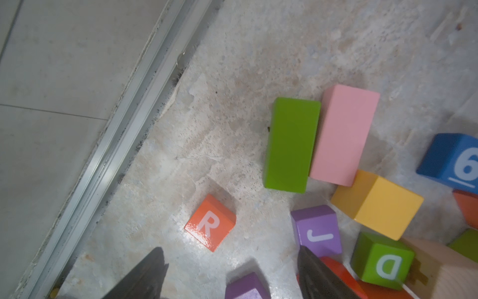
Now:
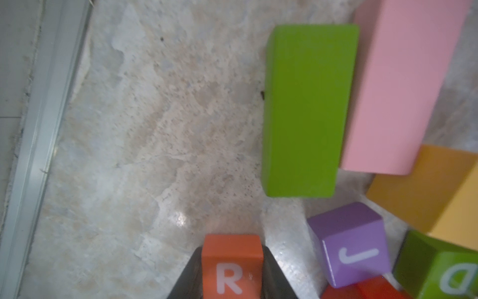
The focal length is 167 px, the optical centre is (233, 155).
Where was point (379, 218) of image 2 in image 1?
[334, 213]
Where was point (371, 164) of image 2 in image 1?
[327, 176]
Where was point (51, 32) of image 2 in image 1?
[158, 81]
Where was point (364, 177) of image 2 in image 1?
[329, 188]
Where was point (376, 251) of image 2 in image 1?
[331, 235]
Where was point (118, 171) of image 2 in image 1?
[176, 161]
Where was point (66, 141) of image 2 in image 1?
[150, 139]
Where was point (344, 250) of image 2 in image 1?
[311, 231]
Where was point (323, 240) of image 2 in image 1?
[297, 222]
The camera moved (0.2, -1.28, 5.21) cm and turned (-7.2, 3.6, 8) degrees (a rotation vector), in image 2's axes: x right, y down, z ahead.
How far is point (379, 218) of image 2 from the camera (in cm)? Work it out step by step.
Match in image 1: (334, 213)
Lens distortion: small
Corrected for the turn = (334, 213) rotated by (7.2, -3.6, -8) degrees = (323, 176)
Disparity in x = 323 - 379 = -56 px
Pixels from centre = 323 - 233 = 90 px
Depth = (focal length * move right - pixels from centre * move ahead) / disparity = (167 * 0.2 - 90 * 5.21) / (-56) = (33.4 - 468.9) / (-56) = -435.5 / (-56) = 7.8 cm
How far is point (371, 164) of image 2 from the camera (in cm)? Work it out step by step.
Match in image 1: (327, 176)
Lens distortion: small
Corrected for the turn = (327, 176) rotated by (7.2, -3.6, -8) degrees = (314, 143)
Disparity in x = 314 - 371 = -57 px
Pixels from centre = 314 - 233 = 81 px
Depth = (focal length * move right - pixels from centre * move ahead) / disparity = (167 * 0.2 - 81 * 5.21) / (-57) = (33.4 - 422.01) / (-57) = -388.61 / (-57) = 6.8 cm
